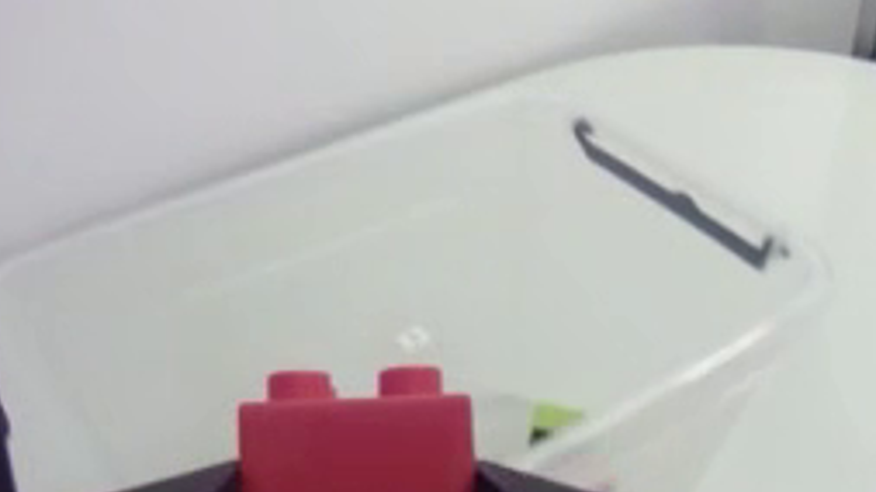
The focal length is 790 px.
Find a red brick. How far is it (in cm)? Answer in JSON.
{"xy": [358, 459], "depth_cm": 10.4}
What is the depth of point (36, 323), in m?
0.297
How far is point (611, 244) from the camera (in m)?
0.356
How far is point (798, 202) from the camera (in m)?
0.575
